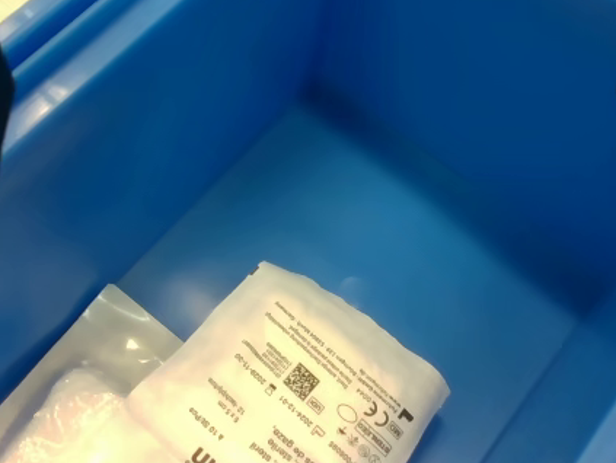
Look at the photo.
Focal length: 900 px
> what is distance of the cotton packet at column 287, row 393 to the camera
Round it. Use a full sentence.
Judging by eye, the cotton packet at column 287, row 393 is 27 cm from the camera.
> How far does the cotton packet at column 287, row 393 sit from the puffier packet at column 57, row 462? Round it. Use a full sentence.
The distance from the puffier packet at column 57, row 462 to the cotton packet at column 287, row 393 is 7 cm.
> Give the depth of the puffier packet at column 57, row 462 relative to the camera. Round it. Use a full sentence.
The puffier packet at column 57, row 462 appears at a camera distance of 26 cm.
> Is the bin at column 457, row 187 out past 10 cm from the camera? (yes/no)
Yes
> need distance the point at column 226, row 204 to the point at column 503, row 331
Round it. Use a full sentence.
The vector from the point at column 226, row 204 to the point at column 503, row 331 has a length of 11 cm.
